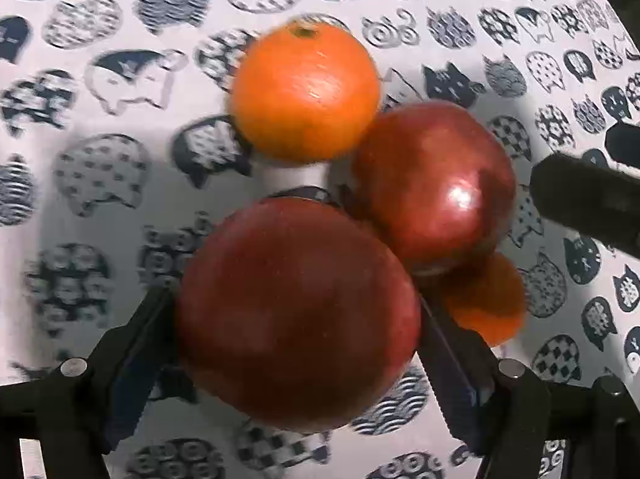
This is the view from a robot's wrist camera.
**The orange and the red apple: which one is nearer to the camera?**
the red apple

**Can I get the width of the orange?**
2.3 inches

